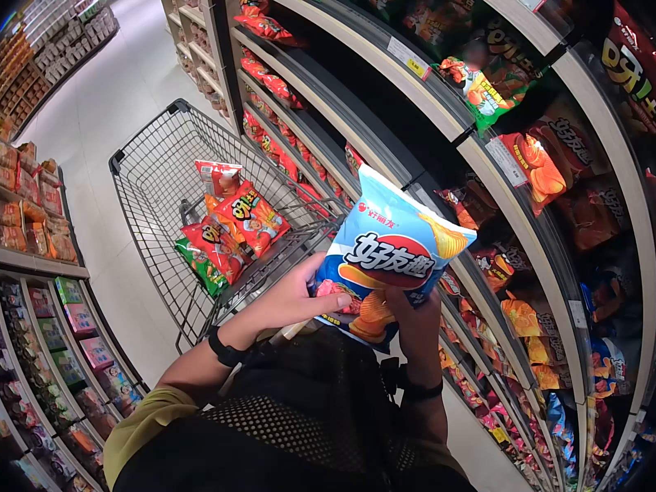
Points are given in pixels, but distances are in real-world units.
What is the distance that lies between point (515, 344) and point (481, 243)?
0.394 metres

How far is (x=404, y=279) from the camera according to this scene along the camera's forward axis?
29.6 cm

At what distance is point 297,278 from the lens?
0.329 m

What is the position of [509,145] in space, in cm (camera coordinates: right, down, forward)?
(32.4, -17.5, 33.8)

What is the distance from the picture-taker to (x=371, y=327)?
1.062 feet

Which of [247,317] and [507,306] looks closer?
[247,317]

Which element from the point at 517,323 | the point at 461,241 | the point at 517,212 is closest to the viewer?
the point at 461,241

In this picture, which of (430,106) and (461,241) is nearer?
(461,241)

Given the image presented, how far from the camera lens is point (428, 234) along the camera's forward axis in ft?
0.909

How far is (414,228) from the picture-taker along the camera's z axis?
278mm

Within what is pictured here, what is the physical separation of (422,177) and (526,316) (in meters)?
0.497

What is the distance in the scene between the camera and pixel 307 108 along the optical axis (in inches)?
34.12

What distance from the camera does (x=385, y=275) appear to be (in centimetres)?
29.7

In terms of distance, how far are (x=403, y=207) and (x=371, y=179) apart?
0.050m

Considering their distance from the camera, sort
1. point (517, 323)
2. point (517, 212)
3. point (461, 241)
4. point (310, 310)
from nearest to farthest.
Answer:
1. point (461, 241)
2. point (310, 310)
3. point (517, 212)
4. point (517, 323)

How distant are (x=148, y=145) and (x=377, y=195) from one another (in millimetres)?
901

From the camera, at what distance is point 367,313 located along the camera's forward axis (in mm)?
315

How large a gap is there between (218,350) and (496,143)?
0.545 metres

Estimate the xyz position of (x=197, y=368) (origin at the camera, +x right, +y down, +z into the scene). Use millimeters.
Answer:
(-184, 175, 295)

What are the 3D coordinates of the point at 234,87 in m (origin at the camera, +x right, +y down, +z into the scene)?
(-0.451, -0.764, 0.988)

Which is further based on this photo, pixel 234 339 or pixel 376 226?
pixel 234 339

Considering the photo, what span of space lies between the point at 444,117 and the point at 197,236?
0.710 metres

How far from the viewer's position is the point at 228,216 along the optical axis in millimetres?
787
